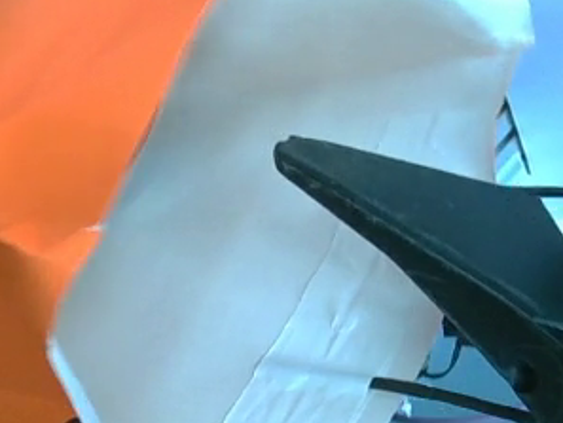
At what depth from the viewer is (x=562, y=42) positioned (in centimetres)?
75.2

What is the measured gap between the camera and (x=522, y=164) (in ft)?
2.713

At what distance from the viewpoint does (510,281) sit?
167mm

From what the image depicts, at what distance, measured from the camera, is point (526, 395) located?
6.54 inches

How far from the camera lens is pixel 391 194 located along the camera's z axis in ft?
0.605

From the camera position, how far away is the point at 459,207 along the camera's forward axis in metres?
0.189

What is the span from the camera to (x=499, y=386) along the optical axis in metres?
0.733

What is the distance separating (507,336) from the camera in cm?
16.6

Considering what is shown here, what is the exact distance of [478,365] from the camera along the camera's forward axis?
710 mm
